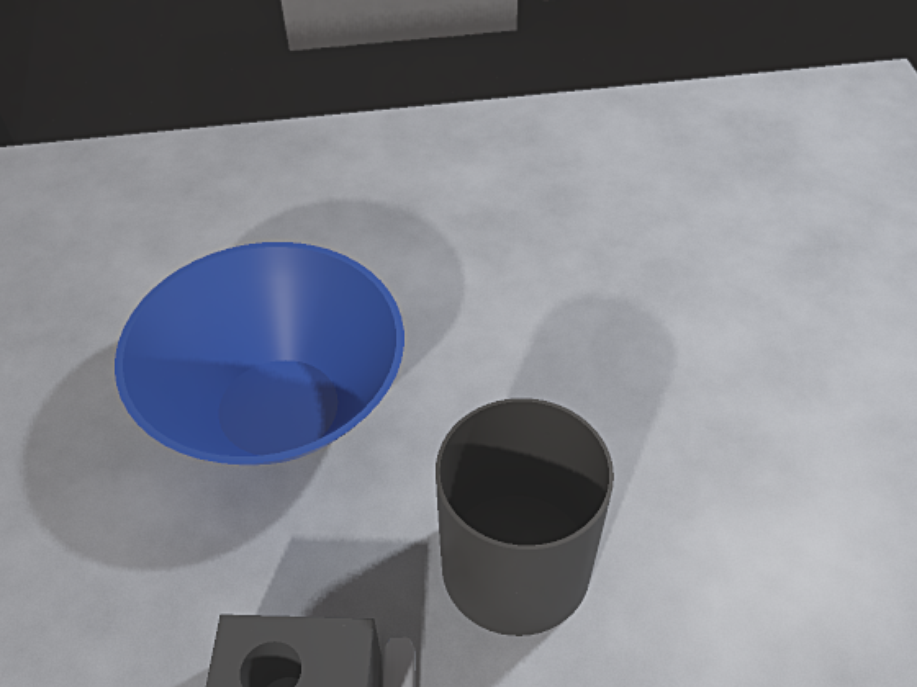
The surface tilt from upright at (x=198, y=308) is 33 deg.
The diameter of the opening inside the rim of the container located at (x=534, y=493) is 0.069 m.
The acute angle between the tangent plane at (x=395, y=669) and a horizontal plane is 0 deg.
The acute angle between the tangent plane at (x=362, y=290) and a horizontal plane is 60 deg.
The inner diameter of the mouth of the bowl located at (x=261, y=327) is 0.132 m.
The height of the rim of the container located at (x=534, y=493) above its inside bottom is 0.078 m.
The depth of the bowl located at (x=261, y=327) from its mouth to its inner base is 0.053 m.
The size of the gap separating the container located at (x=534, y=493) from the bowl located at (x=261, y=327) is 0.048 m.
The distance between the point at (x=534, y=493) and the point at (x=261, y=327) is 0.177 m.
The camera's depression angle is 50 deg.
